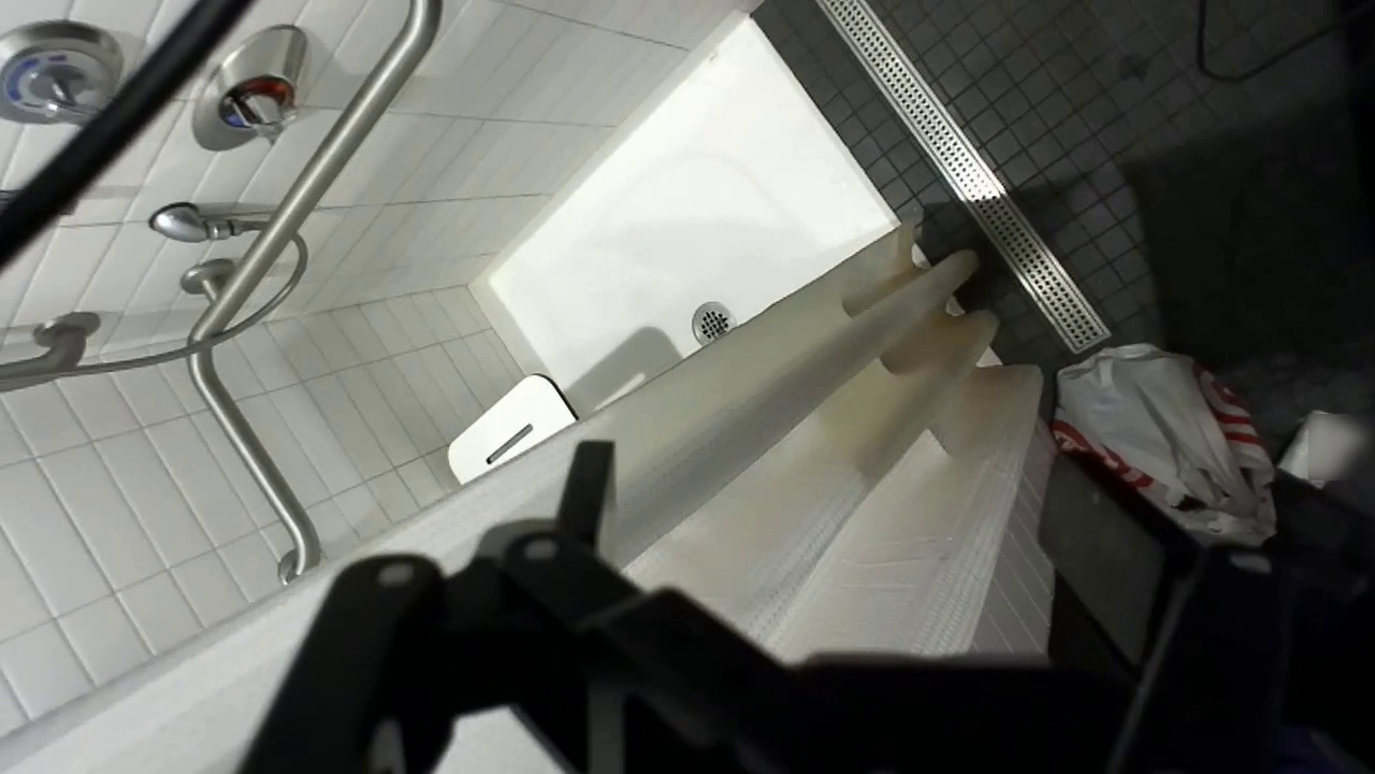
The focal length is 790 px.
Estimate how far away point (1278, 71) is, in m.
1.34
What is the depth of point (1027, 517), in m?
1.20
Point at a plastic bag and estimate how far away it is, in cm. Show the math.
Location: (1147, 415)
Edge pixels: (1069, 367), (1270, 498)
Apparent span = √((1270 - 1069)² + (498 - 367)²) = 240 px
True span ≈ 41.3 cm
Depth = focal length · true span / apparent span = 790 · 41.3 / 240 = 135.9 cm
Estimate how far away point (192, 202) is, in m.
1.09
